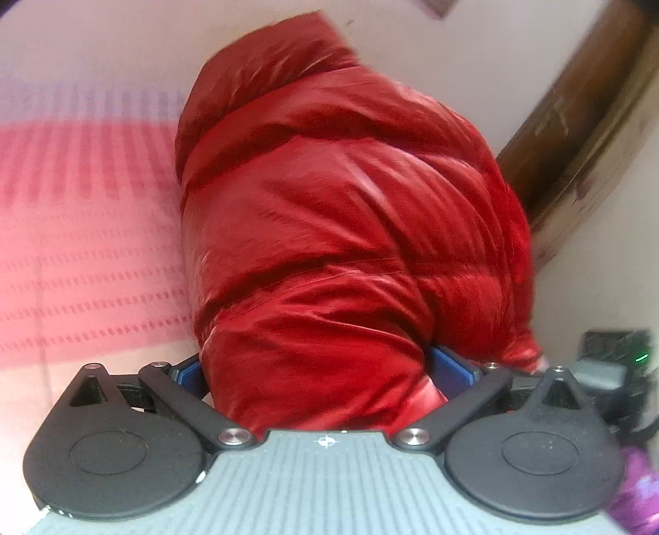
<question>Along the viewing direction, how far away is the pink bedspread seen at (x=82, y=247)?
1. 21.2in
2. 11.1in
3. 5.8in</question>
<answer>3. 5.8in</answer>
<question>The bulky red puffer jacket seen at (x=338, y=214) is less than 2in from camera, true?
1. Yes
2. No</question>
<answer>2. No</answer>
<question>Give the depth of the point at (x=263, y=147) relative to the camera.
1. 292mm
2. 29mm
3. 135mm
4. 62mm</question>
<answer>3. 135mm</answer>
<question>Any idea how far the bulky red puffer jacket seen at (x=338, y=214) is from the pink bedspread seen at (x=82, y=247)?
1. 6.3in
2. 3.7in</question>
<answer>1. 6.3in</answer>
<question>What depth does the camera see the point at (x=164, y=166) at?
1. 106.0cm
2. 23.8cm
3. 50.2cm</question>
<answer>2. 23.8cm</answer>
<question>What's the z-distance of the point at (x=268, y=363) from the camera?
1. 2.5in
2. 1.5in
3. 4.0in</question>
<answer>3. 4.0in</answer>
